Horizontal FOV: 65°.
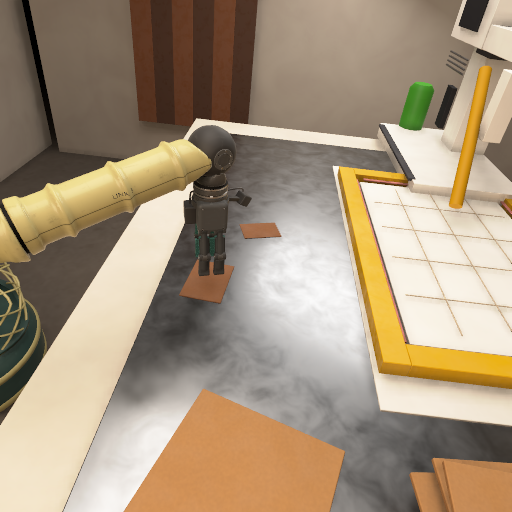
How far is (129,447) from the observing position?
578 mm

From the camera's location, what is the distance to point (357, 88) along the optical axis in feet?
8.962

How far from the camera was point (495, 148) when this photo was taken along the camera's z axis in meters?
2.896

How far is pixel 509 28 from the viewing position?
1162 mm

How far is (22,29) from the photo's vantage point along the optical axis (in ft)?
8.967

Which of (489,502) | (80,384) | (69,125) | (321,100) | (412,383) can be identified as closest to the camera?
(489,502)

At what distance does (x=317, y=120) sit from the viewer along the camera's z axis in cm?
287.6

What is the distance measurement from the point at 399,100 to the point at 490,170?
1517mm

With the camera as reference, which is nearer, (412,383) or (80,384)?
(80,384)

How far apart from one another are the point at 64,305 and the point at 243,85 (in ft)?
5.877

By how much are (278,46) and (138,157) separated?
235.4 cm

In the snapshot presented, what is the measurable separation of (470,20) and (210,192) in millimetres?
1222

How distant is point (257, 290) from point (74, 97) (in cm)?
270.8

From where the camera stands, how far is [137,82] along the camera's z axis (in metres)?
2.731

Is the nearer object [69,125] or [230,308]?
[230,308]

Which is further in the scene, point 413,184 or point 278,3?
point 278,3

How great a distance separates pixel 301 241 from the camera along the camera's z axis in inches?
41.43

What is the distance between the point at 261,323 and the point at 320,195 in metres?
0.608

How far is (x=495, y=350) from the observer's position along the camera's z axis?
30.51 inches

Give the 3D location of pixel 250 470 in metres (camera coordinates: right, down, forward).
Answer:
(-0.008, 0.298, 0.561)

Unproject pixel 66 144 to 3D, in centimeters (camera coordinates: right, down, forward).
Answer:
(-146.8, -86.4, 312.6)

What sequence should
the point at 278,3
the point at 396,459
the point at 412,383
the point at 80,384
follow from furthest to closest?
the point at 278,3 → the point at 412,383 → the point at 80,384 → the point at 396,459

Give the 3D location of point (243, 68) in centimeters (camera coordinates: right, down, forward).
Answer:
(-8.1, -122.2, 263.0)
